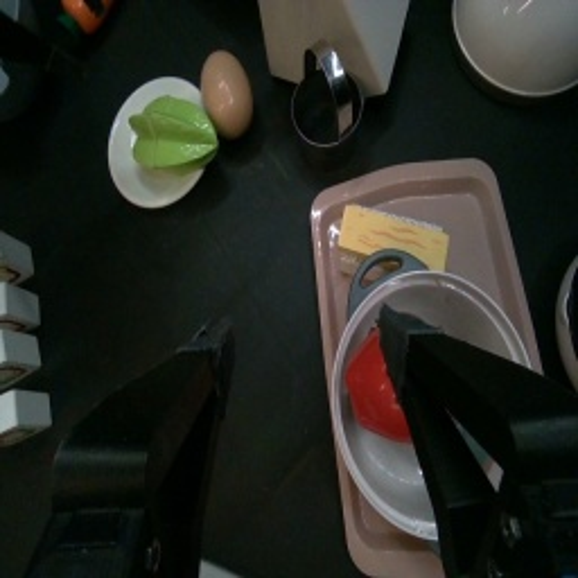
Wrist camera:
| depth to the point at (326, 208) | 11.2 in |
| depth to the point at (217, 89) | 11.1 in |
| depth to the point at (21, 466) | 11.0 in |
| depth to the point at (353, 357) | 8.5 in |
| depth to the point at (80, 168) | 12.9 in |
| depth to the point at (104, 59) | 13.7 in |
